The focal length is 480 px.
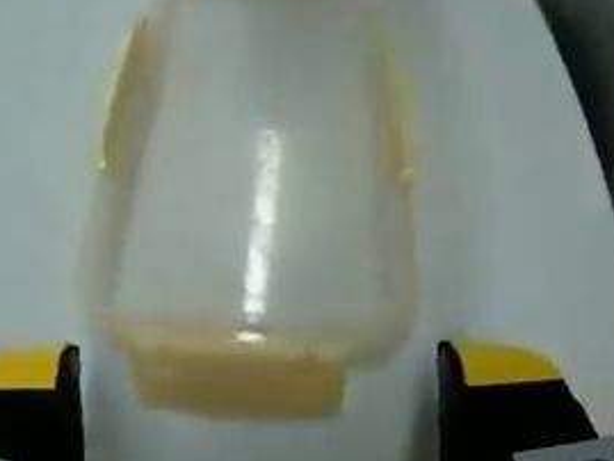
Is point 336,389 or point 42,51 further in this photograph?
point 42,51

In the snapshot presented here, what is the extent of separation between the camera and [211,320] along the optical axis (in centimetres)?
15.5

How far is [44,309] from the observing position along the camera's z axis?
0.150m

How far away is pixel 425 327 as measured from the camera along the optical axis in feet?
0.521

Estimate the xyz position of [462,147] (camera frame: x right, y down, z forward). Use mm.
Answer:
(63, -31, 188)

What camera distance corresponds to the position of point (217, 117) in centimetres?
18.6

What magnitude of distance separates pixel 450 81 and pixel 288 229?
0.329ft

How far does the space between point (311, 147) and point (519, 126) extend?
0.092 metres

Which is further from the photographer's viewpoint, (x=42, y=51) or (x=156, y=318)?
(x=42, y=51)

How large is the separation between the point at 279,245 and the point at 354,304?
33 mm

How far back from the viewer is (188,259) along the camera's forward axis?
16.3 centimetres

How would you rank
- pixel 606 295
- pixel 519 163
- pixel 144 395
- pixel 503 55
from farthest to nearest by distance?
1. pixel 503 55
2. pixel 519 163
3. pixel 606 295
4. pixel 144 395

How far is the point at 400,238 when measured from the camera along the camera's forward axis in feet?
0.560

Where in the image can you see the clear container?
[254, 183]

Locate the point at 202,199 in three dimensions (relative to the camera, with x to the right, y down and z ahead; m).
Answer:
(-0.038, -0.011, 0.172)

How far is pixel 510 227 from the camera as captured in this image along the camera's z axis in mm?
175

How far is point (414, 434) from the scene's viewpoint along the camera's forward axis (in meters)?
0.145

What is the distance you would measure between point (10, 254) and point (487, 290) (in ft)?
0.568
